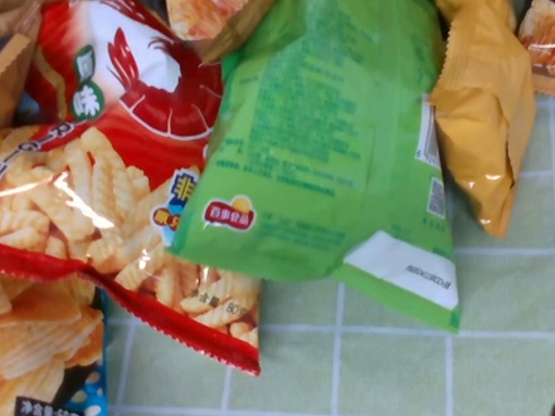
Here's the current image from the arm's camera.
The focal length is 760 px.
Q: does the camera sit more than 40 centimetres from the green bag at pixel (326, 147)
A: no
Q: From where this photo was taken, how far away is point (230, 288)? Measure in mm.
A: 330 millimetres
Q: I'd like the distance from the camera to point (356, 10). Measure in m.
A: 0.312 metres
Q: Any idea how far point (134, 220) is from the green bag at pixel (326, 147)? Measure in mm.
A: 93 millimetres
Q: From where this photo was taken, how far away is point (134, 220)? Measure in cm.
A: 32.8 centimetres
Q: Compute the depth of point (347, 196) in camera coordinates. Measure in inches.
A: 11.5 inches
